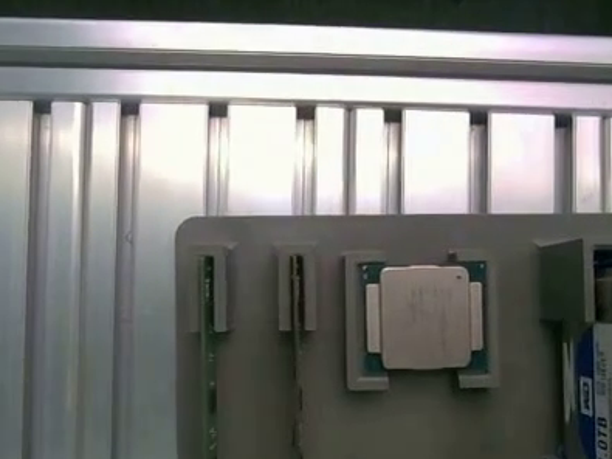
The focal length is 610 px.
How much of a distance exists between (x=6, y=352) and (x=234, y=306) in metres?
0.104

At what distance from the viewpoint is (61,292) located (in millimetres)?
269

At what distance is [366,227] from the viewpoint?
272 mm

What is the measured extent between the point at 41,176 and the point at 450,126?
0.188 meters

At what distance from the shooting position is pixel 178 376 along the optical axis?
0.854ft

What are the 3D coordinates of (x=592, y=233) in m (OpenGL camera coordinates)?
(0.129, -0.002, -0.278)

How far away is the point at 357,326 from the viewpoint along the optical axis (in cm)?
25.5

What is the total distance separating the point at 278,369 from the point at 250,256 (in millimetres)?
51

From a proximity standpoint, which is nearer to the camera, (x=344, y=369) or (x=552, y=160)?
(x=344, y=369)

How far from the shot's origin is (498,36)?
295 mm

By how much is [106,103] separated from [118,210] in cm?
4.9

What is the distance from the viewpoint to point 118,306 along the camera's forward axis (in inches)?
10.56

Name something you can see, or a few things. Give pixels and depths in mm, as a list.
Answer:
- ram (295, 358): 252 mm
- processor chip (423, 318): 253 mm

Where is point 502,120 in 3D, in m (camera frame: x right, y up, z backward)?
(0.091, 0.050, -0.290)

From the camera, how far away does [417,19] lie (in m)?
1.201

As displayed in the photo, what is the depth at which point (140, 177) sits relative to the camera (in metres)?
0.276

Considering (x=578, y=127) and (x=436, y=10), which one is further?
(x=436, y=10)
